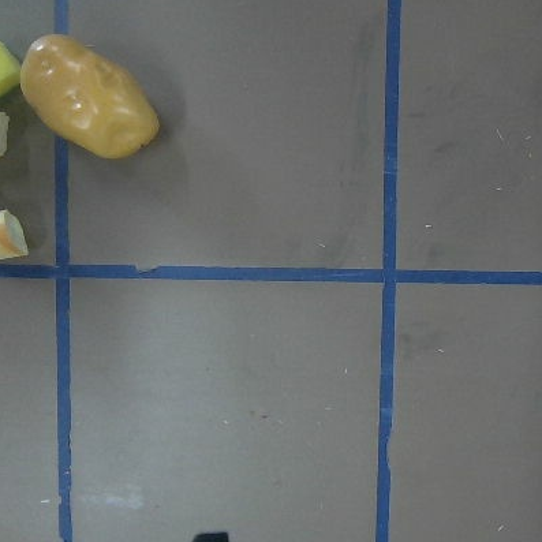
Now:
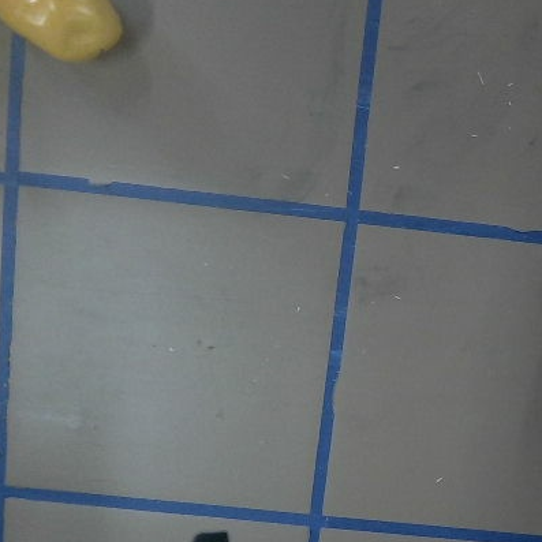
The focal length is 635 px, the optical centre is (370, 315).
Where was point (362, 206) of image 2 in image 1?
[398, 266]
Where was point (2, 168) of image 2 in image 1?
[53, 263]
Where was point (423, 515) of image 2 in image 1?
out of view
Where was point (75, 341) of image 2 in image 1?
[132, 423]
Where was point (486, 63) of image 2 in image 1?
[504, 120]
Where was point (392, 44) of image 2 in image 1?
[413, 111]
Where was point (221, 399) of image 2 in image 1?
[278, 466]
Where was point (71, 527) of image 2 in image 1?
out of view
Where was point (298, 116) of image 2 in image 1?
[330, 187]
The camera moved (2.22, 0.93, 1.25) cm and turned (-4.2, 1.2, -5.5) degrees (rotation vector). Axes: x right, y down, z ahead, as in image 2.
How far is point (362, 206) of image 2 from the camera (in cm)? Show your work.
In image 1: (398, 266)
Lens distortion: small
Corrected for the turn = (398, 266) rotated by (4.2, -1.2, 5.5) degrees = (392, 221)
Shift in x = 392 − 362 = 30 px
Pixels from centre = 392 − 370 = 22 px
Depth = (focal length × move right − pixels from centre × move ahead) / shift = (635 × 2.22 − 22 × 1.25) / 30 = (1409.7 − 27.5) / 30 = 1382.2 / 30 = 46.1 cm
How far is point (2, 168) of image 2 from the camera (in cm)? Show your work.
In image 1: (53, 263)
Lens distortion: small
Corrected for the turn = (53, 263) rotated by (4.2, -1.2, 5.5) degrees = (42, 183)
Shift in x = 42 − 2 = 40 px
Pixels from centre = 42 − 370 = -328 px
Depth = (focal length × move right − pixels from centre × move ahead) / shift = (635 × 2.22 − (-328) × 1.25) / 40 = (1409.7 − (-410)) / 40 = 1819.7 / 40 = 45.5 cm
